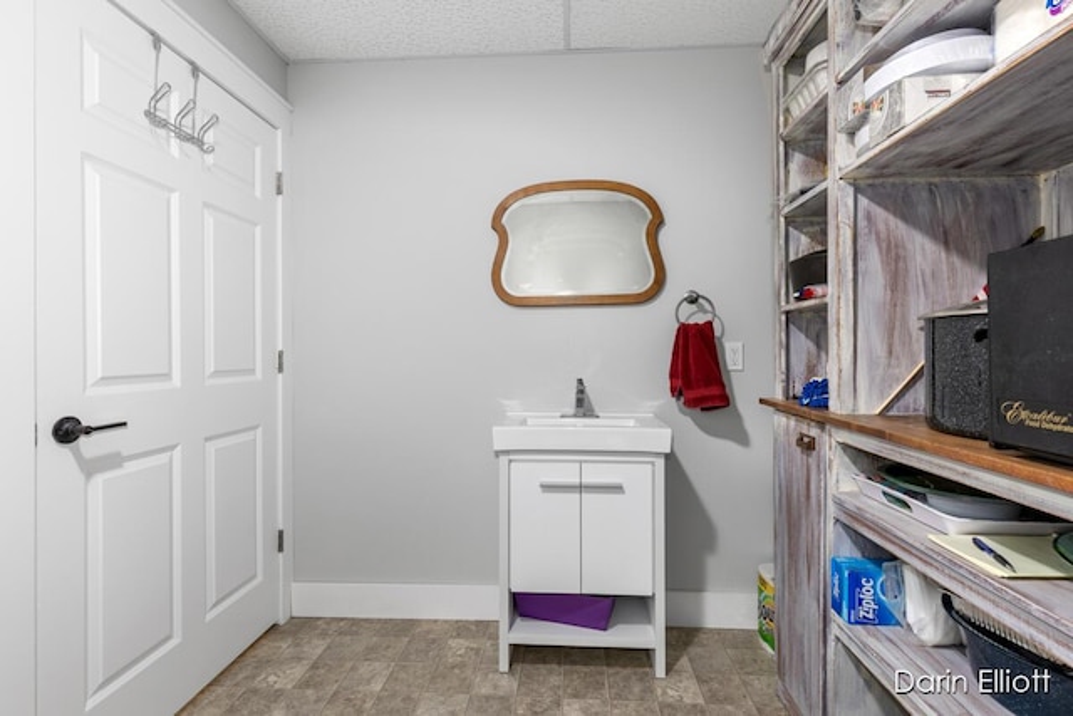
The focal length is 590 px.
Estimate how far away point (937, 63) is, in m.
1.15
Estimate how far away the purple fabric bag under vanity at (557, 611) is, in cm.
207.4
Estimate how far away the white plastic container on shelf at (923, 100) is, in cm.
119.5
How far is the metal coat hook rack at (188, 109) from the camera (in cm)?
179.4
